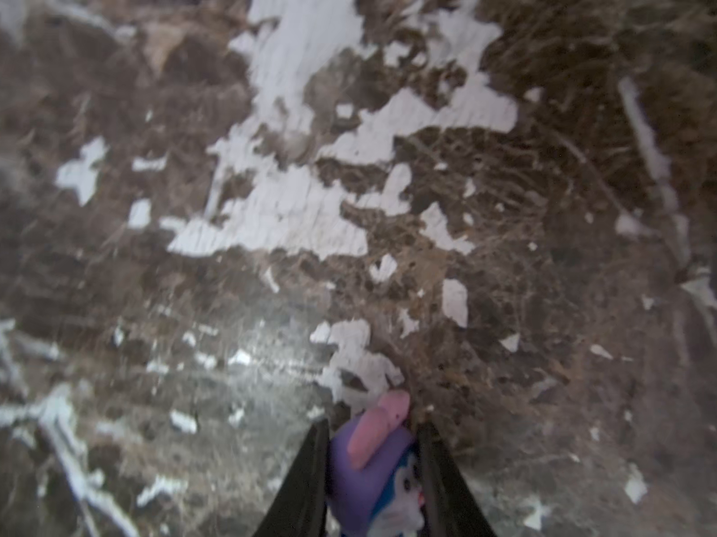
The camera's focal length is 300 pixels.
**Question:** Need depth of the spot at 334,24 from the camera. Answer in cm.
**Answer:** 10

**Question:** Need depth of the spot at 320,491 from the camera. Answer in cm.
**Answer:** 8

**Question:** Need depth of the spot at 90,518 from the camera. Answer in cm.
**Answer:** 12

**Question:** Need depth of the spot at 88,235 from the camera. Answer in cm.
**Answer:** 11

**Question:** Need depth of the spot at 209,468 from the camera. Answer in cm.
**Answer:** 11

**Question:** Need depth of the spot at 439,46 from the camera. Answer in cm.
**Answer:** 9

